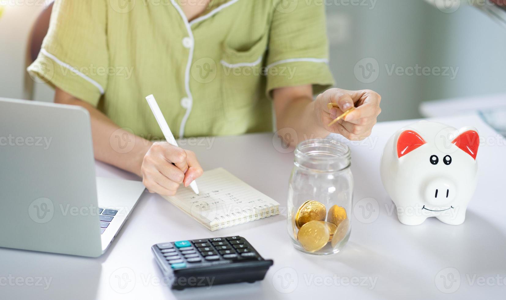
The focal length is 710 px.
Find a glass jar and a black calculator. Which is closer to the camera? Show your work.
Glass jar: pixel (320, 196), depth ≈ 84.4 cm
Black calculator: pixel (210, 262), depth ≈ 76.3 cm
Comparison: 76.3 < 84.4
Closer to the camera: black calculator
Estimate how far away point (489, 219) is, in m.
0.897
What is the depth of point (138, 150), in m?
1.010
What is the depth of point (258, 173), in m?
1.024
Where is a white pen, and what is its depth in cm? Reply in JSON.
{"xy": [166, 130], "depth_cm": 92.1}
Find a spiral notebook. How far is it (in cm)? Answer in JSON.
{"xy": [223, 201], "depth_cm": 91.7}
